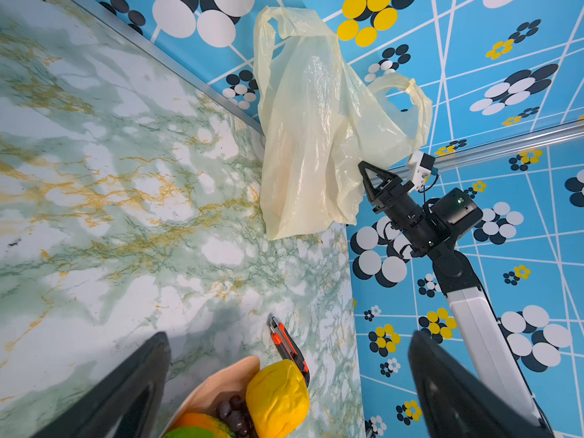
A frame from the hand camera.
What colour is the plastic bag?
The plastic bag is a pale, see-through yellow.
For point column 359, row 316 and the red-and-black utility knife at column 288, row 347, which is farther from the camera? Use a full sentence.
Comparing the red-and-black utility knife at column 288, row 347 and point column 359, row 316, the more distant object is point column 359, row 316.
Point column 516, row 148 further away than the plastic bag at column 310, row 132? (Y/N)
Y
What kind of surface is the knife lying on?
A white, green and gold marble-patterned surface
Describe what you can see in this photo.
A robot arm with a black gripper reaches in from the right and is at the edge of a thin plastic bag. Below it are a utility knife and a container of fruit on a marble-patterned surface. Behind them is a blue background with white lines and black, white and yellow flower shapes.
